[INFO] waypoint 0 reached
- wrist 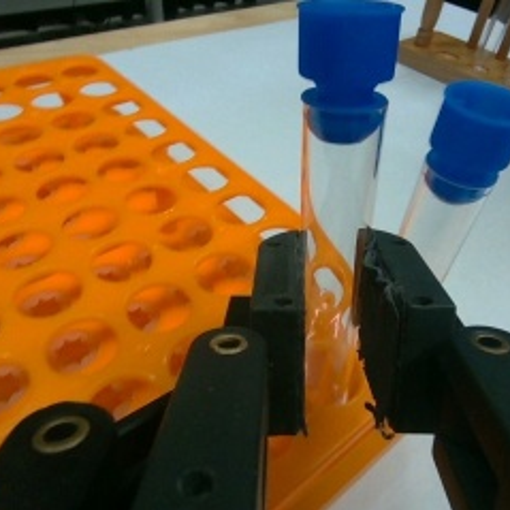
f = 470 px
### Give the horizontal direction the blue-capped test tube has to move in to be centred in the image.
left

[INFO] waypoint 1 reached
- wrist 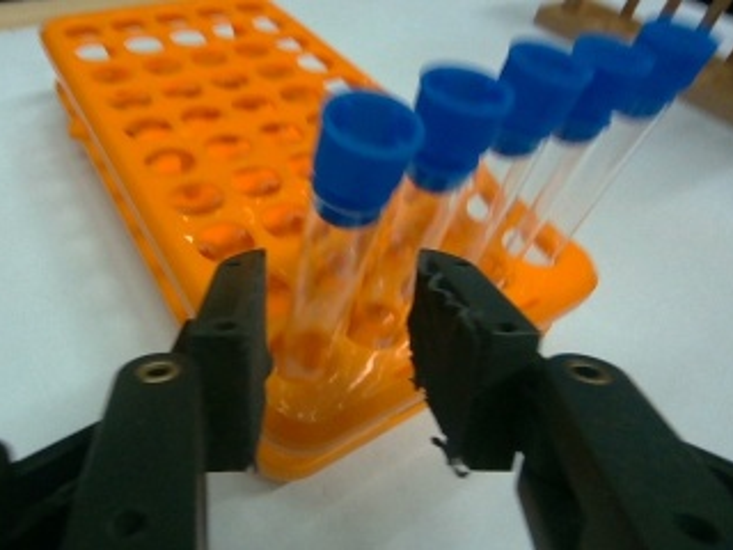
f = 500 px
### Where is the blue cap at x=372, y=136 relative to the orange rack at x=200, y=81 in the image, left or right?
right

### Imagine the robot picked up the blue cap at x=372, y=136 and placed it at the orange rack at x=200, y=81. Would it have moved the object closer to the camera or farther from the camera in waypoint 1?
farther

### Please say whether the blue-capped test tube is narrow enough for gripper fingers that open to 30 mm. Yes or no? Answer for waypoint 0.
yes

